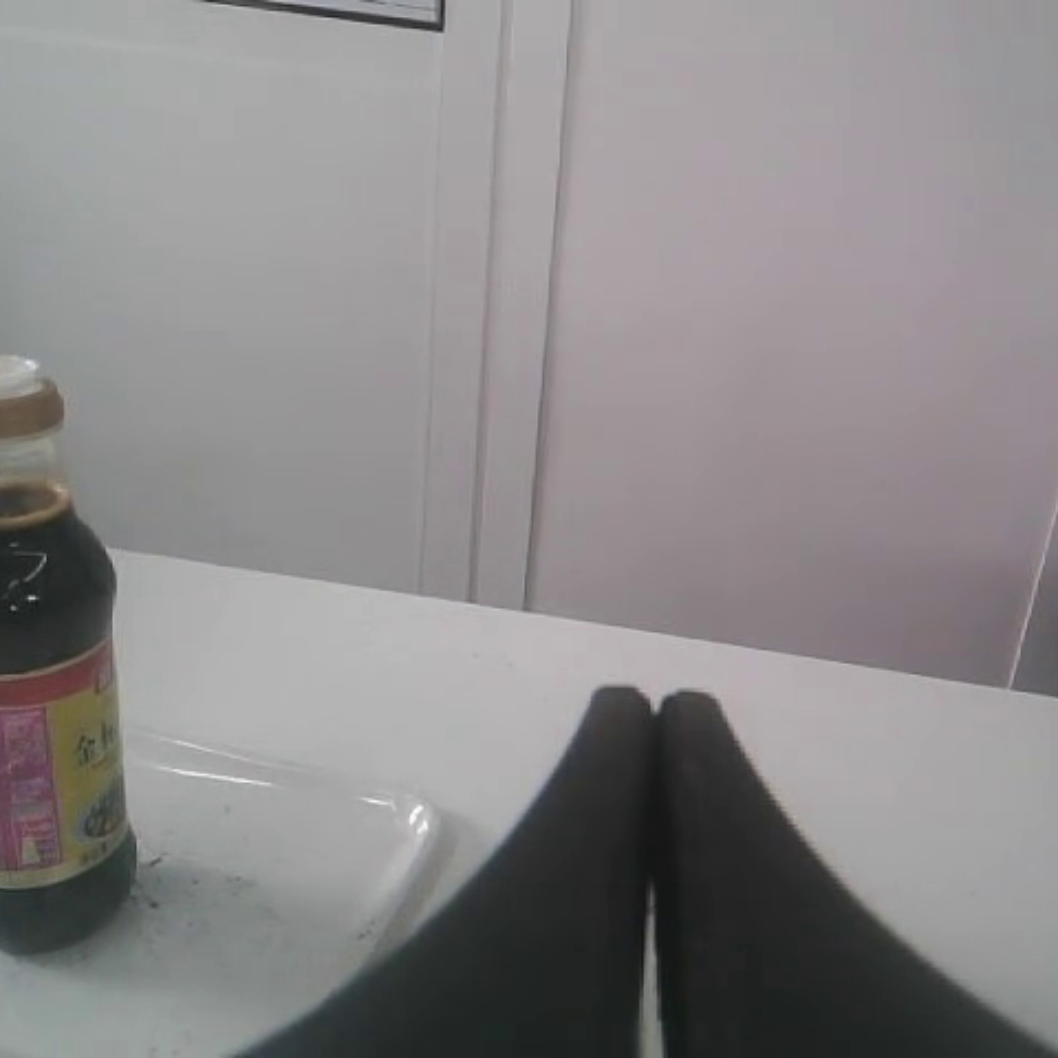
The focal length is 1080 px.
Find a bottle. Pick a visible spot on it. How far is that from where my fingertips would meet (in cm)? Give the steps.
Where the fingertips would meet: at (649, 772), depth ≈ 12.0 cm
Bottle: at (47, 865), depth ≈ 42.1 cm
Forward = object depth − fingertip depth = 42.1 − 12.0 = 30.1 cm
Right of the fingertips ≈ -23.2 cm
Down from the fingertips ≈ 11.4 cm
Straight-line distance = √(forward² + right² + down²) = √(30.1² + (-23.2)² + 11.4²) = 39.7 cm
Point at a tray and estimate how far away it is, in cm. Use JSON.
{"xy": [283, 871], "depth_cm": 49.5}
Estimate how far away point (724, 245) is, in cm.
89.1
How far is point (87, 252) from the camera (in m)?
1.01
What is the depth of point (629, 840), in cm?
8.6
